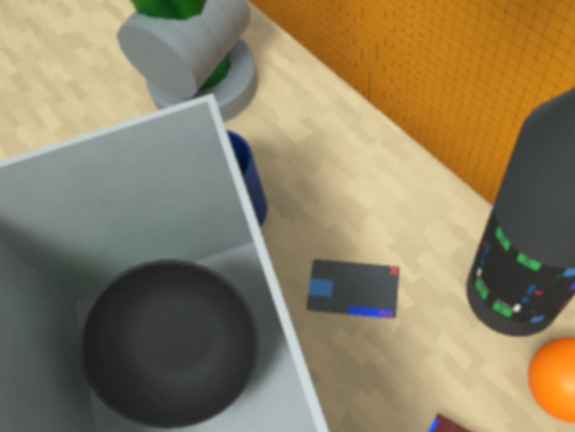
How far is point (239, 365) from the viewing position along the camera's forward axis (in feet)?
1.651

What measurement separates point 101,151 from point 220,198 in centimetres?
12.3

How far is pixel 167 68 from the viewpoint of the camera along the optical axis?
0.627 meters

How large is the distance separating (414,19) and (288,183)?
0.615m

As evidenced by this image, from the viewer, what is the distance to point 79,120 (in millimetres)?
726

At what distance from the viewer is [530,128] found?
360 mm

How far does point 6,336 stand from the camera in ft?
1.458

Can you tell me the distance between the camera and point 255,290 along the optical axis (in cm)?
59.1

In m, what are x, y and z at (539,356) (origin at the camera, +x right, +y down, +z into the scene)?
(0.206, 0.115, 0.485)

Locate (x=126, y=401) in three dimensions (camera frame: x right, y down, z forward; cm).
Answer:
(-13.0, 15.0, 49.7)

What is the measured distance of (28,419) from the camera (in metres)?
0.433

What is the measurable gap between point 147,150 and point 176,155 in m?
0.024

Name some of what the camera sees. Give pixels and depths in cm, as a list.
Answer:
- card (353, 289): 58.2 cm
- bowl (168, 344): 51.3 cm
- bottle (572, 189): 33.7 cm

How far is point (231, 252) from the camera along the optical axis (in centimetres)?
61.5

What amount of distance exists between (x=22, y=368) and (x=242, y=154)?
0.887 ft
